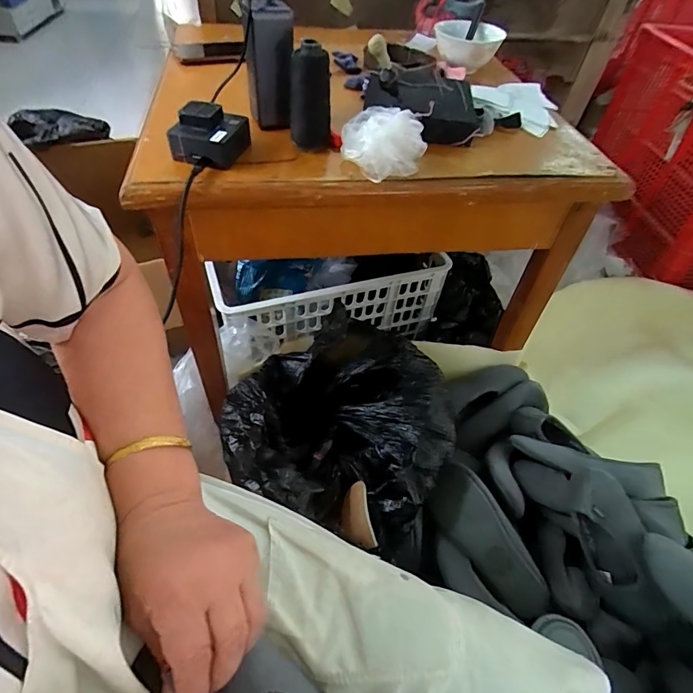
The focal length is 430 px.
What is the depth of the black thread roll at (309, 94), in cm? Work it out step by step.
Edges: (309, 38), (310, 151)
True size ~ 13.2 cm
Size in the image = sqrt((310 - 309)**2 + (151 - 38)**2) = 113 px
Depth = focal length * true size / size in the image = 430 * 13.2 / 113 = 50.2 cm
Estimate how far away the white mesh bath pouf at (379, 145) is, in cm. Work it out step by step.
Edges: (340, 147), (427, 146)
True size ~ 10.3 cm
Size in the image = sqrt((427 - 340)**2 + (147 - 146)**2) = 87 px
Depth = focal length * true size / size in the image = 430 * 10.3 / 87 = 50.9 cm
